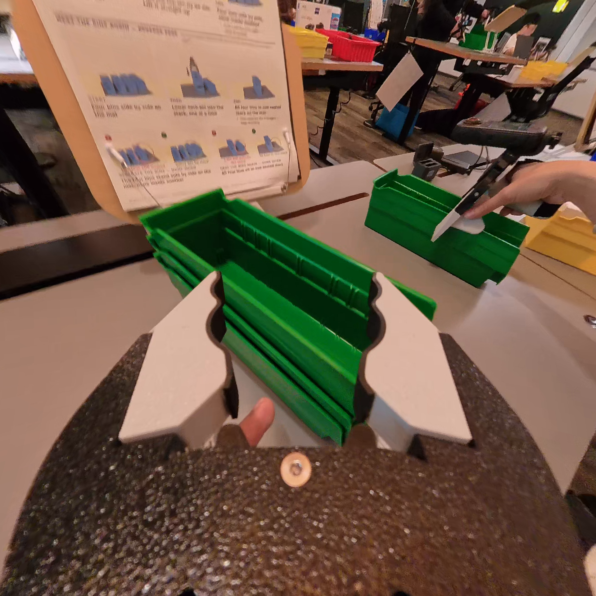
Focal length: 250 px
depth reading for pixel x=2, y=545 - 8.2 inches
direct distance the grey table near x=80, y=338–the single green bin near x=429, y=232 - 23.3 inches
depth at pixel x=577, y=461 - 12.1 inches
the wooden board near x=297, y=124 depth estimate - 16.9 inches
